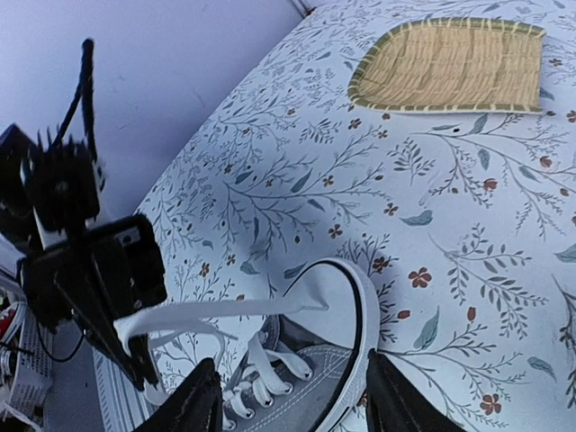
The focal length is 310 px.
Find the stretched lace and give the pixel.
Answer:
(237, 312)

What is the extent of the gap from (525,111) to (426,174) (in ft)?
0.338

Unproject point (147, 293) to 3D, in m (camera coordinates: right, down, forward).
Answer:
(-0.101, 0.056, 0.196)

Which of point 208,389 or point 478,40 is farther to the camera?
point 478,40

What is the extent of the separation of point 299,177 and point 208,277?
0.521 feet

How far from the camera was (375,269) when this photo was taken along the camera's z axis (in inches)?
9.20

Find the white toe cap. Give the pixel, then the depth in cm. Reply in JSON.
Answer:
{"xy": [337, 297], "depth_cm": 19.5}

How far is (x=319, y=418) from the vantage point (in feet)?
0.556

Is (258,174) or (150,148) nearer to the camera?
(258,174)

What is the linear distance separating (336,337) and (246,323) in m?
0.126

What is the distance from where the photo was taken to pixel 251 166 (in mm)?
418

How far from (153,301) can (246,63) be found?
2.138ft

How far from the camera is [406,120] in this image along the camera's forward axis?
0.291 meters

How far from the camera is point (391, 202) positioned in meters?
0.256

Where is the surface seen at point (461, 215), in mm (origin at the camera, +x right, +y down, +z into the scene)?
(131, 1, 210)

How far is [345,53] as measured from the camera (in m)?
0.433

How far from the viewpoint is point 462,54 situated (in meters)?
0.269

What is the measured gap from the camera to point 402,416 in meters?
0.061

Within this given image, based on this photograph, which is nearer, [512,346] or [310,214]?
[512,346]
